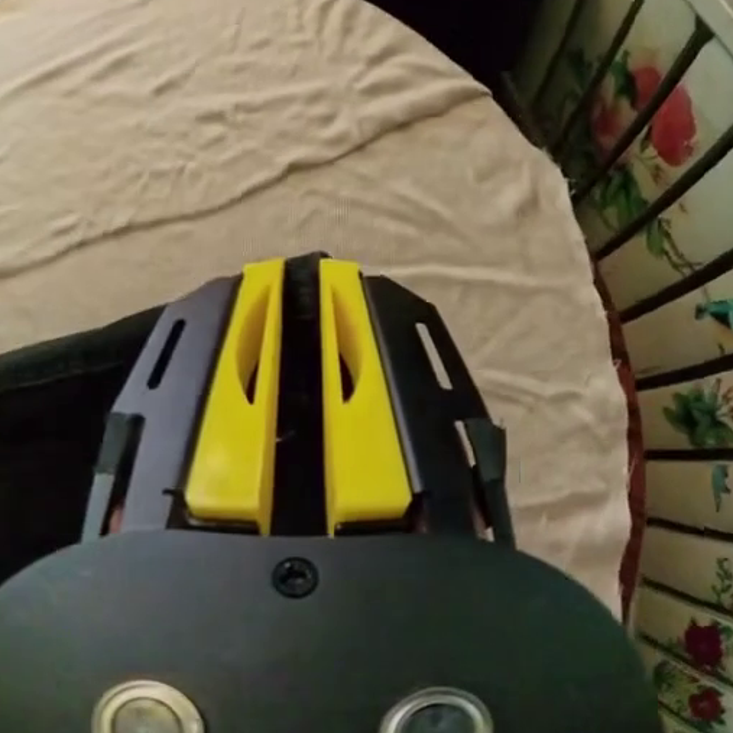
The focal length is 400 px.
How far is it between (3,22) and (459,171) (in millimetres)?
691

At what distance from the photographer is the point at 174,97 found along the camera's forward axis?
0.27 metres

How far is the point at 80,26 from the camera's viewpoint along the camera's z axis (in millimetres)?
275

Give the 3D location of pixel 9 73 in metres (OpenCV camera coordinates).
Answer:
(-0.429, -0.334, 0.262)

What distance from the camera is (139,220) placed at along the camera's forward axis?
256 millimetres

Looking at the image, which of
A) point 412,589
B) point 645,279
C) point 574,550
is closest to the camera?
point 412,589

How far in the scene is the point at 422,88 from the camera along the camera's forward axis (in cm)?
28.2

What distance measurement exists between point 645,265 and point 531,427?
0.57 m

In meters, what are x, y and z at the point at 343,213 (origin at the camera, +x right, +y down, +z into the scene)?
(-0.014, -0.106, 0.267)

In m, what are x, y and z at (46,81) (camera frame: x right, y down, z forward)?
(-0.344, -0.295, 0.264)

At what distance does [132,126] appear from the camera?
10.42 inches

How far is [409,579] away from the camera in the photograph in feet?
0.18

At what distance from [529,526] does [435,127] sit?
29.4 cm

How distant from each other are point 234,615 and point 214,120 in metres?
0.34

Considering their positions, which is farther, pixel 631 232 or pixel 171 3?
pixel 631 232

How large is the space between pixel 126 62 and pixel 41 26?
22.1 centimetres

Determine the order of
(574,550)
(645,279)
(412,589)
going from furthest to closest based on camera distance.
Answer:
(645,279) > (574,550) > (412,589)

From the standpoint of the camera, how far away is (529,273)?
26.8cm

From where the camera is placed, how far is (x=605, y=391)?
0.851ft

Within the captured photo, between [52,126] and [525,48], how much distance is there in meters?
0.99

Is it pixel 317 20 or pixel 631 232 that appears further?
pixel 631 232

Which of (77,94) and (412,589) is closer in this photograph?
(412,589)

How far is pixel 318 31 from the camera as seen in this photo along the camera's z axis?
0.29m
